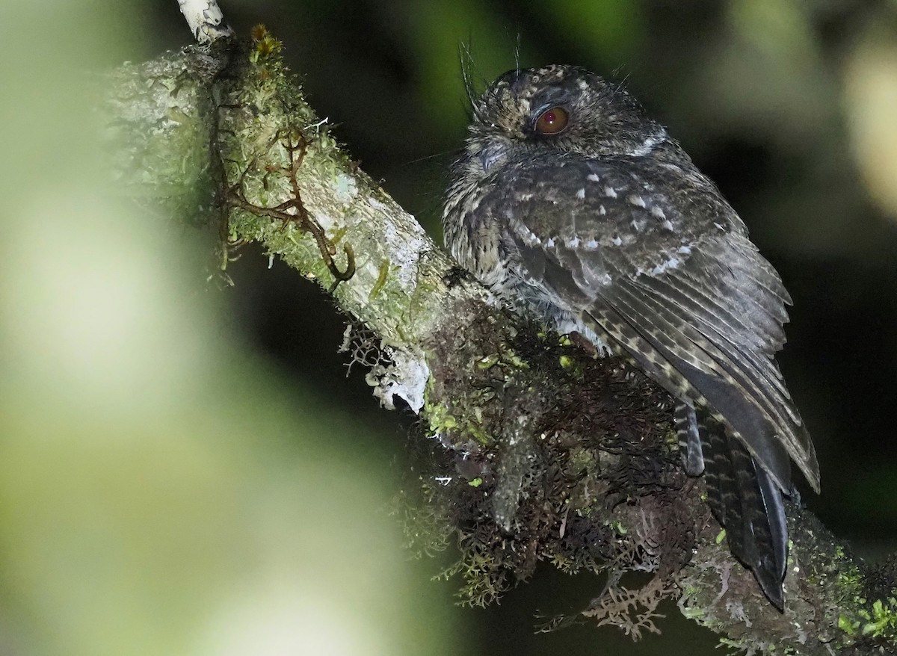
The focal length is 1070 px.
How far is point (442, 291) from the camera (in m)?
0.30
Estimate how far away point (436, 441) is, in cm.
30.0
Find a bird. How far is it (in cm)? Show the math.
Location: (640, 281)
Edges: (496, 79), (783, 607)
Size in pixels = √((783 - 496)² + (607 - 79)²) = 601 px
Physical size ≈ 18.0 cm
Depth = focal length · physical size / size in pixels = 1070 · 18.0 / 601 = 32.0 cm
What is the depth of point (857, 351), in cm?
39.2
